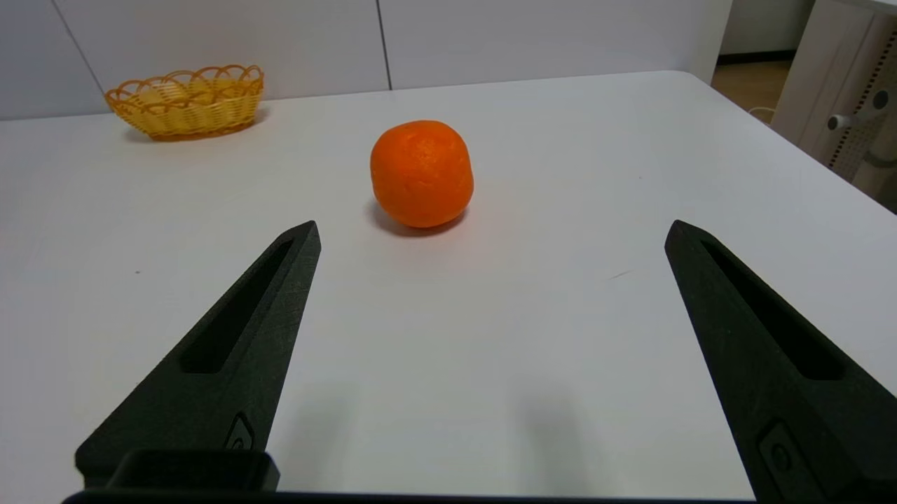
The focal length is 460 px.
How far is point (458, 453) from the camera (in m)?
0.206
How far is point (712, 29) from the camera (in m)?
0.571
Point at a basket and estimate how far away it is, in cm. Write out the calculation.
Position in the image: (185, 106)
Opposite edges: (116, 114), (261, 94)
Size in the image = √((261 - 116)² + (114 - 94)²) = 146 px
Physical size ≈ 15.8 cm
Depth = focal length · physical size / size in the image = 460 · 15.8 / 146 = 49.8 cm
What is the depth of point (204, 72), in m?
0.585
